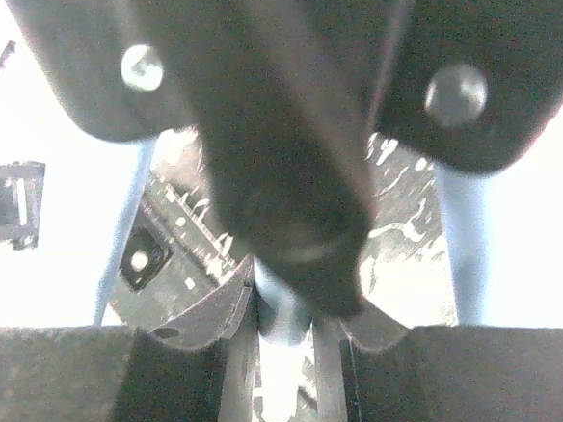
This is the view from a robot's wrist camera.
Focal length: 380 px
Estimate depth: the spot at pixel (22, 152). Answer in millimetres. Looks like 534 mm.
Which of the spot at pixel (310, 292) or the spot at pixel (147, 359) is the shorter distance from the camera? That's the spot at pixel (147, 359).
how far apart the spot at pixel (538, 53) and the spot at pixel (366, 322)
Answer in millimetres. Just about 57 mm.
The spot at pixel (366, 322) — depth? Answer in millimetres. It's roughly 81 mm from the lens.
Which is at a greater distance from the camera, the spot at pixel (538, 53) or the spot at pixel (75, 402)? the spot at pixel (538, 53)
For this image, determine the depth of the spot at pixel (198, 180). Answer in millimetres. It's roughly 412 mm from the lens.
